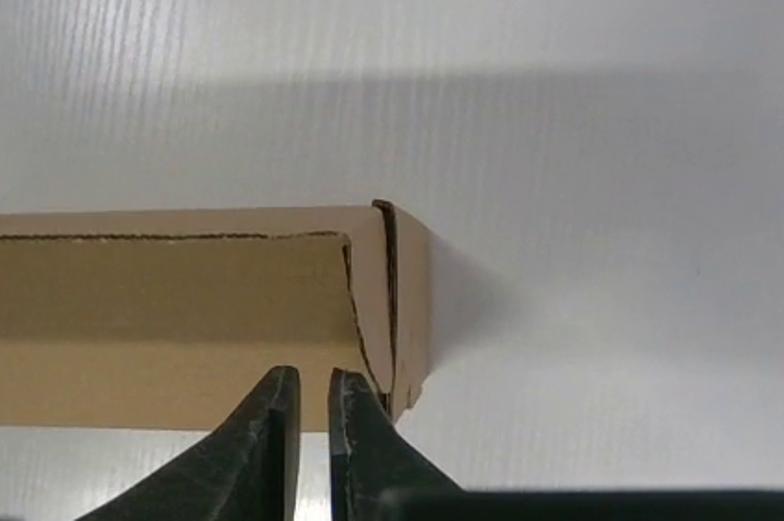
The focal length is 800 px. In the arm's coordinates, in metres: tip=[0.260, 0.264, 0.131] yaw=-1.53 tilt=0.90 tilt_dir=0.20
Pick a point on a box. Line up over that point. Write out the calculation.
Box: at (84, 318)
Where the gripper would land: (400, 352)
Error right in the picture ≈ -0.062 m
Error up in the picture ≈ 0.014 m
Picture right, in the arm's axes = (cos(yaw), sin(yaw)) = (cos(-1.53), sin(-1.53)) = (0.041, -0.999)
Picture up, in the arm's axes = (-sin(yaw), cos(yaw)) = (0.999, 0.041)
Move = error right × picture right + error up × picture up = -0.062 × (0.041, -0.999) + 0.014 × (0.999, 0.041) = (0.011, 0.063) m
Target = tip + move = (0.260, 0.264) + (0.011, 0.063) = (0.271, 0.327) m
Distance to move = √(0.011² + 0.063²) = 0.064 m
Already lined up (within 0.02 m)? 0.064 ≥ 0.02, so no
